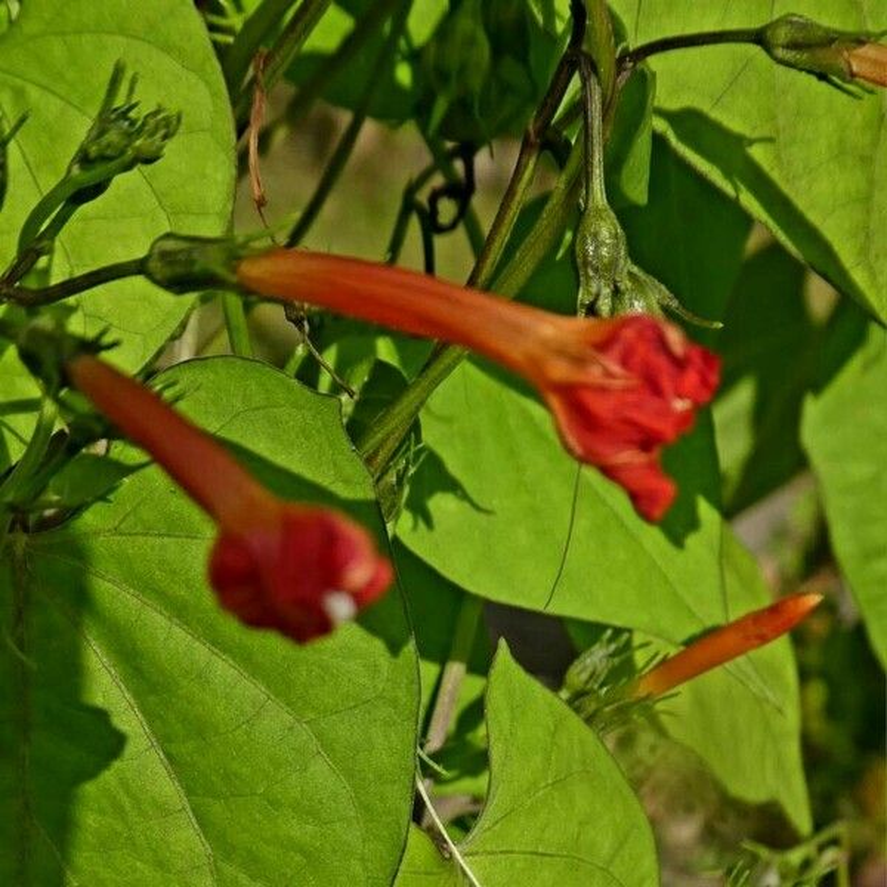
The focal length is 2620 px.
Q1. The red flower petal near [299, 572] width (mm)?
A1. Just about 12 mm.

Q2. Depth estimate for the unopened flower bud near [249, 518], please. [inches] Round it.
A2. Maybe 7 in.

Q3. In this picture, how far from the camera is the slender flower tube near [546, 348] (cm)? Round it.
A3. It's 19 cm away.

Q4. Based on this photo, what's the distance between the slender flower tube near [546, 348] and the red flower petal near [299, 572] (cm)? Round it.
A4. It comes to 3 cm.

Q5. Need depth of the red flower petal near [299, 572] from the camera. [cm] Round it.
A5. It's about 17 cm away.

